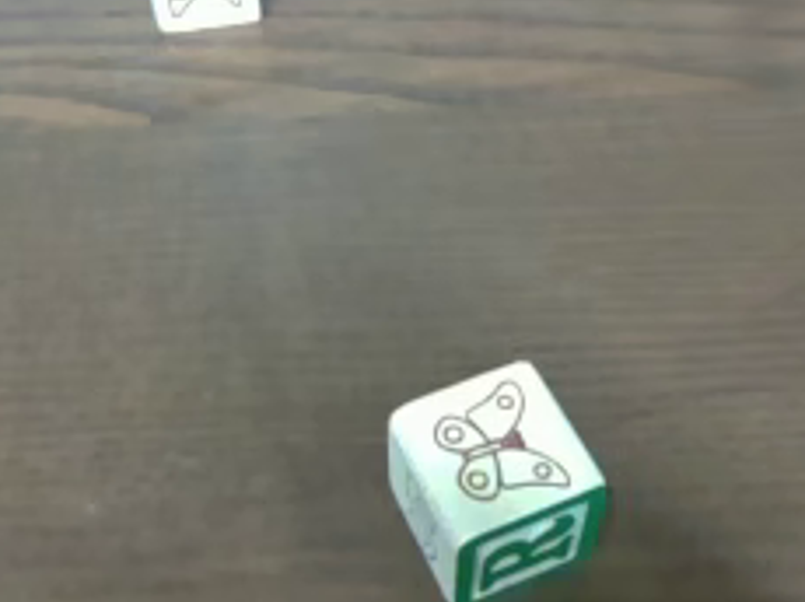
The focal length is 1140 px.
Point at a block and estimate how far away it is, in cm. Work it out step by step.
Position in the image: (495, 477)
Opposite edges: (454, 387), (539, 578)
Apparent span = √((539 - 454)² + (578 - 387)²) = 209 px
Actual span ≈ 3.9 cm
Depth = focal length · actual span / apparent span = 1140 · 3.9 / 209 = 21.3 cm
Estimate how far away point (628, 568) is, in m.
0.222
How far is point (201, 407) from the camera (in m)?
0.244
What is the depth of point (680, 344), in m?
0.255
